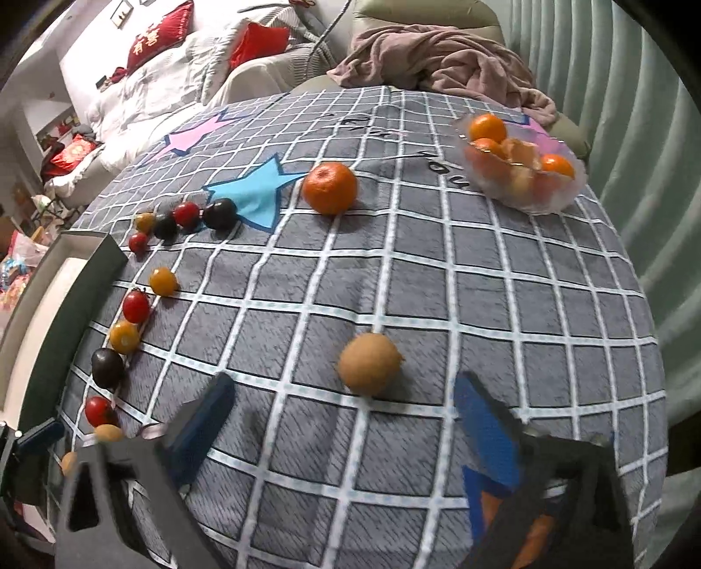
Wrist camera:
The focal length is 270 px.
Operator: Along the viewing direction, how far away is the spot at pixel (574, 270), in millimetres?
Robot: Estimated at 143 millimetres.
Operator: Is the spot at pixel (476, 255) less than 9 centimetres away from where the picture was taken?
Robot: no
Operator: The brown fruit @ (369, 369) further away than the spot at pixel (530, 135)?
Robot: no
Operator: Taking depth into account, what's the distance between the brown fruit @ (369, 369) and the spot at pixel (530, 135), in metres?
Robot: It comes to 0.250 metres.
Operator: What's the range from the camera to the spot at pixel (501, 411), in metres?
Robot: About 0.074 metres.
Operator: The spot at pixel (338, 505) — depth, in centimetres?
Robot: The depth is 8.9 centimetres.
